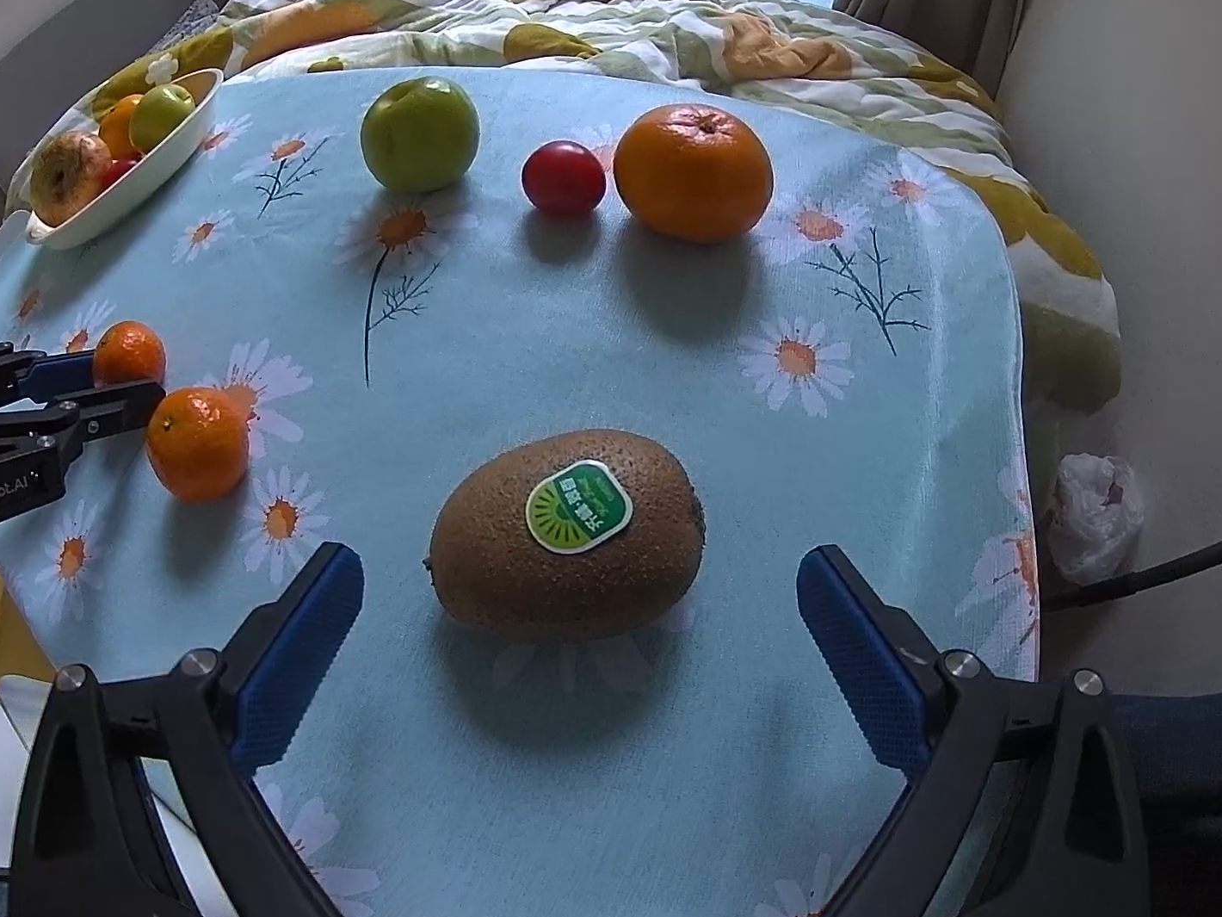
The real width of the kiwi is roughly 2.5 in.
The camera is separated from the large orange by 6.3 in.
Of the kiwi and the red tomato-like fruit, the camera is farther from the red tomato-like fruit.
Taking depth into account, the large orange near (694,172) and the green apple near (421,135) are 4.2 in apart.
